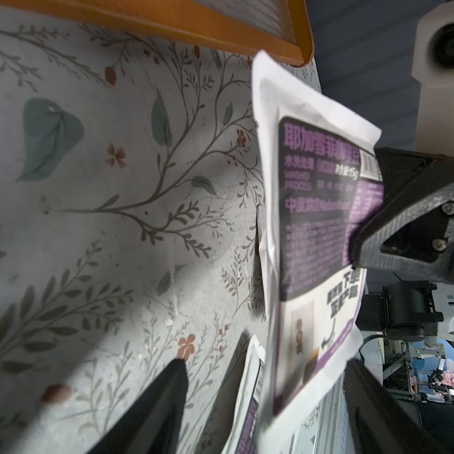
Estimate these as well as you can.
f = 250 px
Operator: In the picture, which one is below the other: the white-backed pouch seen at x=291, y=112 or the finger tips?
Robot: The finger tips.
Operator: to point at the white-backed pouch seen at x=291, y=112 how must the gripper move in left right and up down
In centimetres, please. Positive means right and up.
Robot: [+1, +8]
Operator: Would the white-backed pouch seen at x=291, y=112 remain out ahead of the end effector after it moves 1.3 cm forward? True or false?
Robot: True.
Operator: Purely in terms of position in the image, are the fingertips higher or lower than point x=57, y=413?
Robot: Higher.
